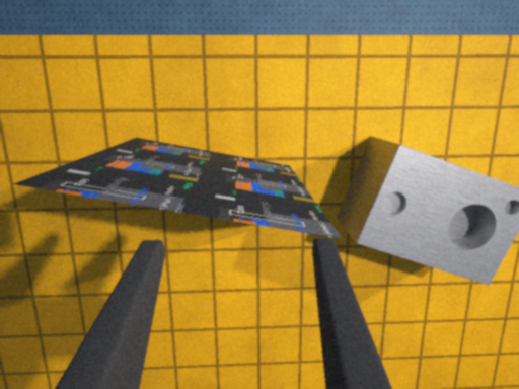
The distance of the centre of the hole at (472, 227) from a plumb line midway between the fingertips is 8.3 inches.
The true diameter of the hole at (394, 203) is 0.8 inches.
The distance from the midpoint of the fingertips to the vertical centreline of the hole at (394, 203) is 5.4 inches.
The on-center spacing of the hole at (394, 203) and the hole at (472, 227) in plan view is 3.0 inches.
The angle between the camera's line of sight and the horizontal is 75 deg.
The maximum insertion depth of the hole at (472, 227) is 0.9 inches.
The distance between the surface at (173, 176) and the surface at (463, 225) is 10.8 inches.
